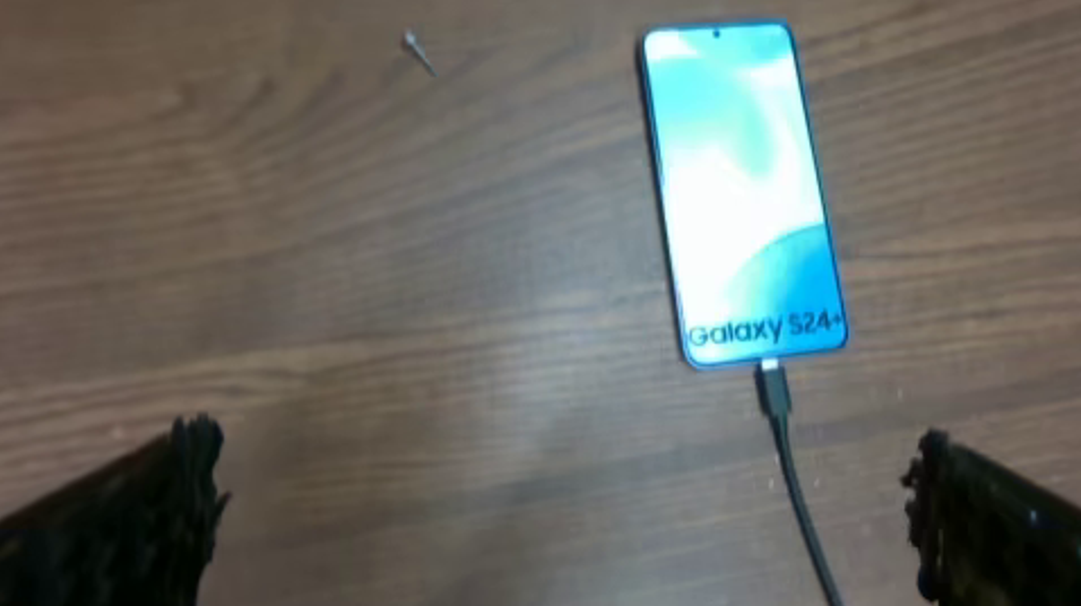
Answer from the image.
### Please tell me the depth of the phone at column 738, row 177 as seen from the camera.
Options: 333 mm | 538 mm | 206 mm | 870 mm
333 mm

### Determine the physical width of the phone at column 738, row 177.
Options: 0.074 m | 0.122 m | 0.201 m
0.074 m

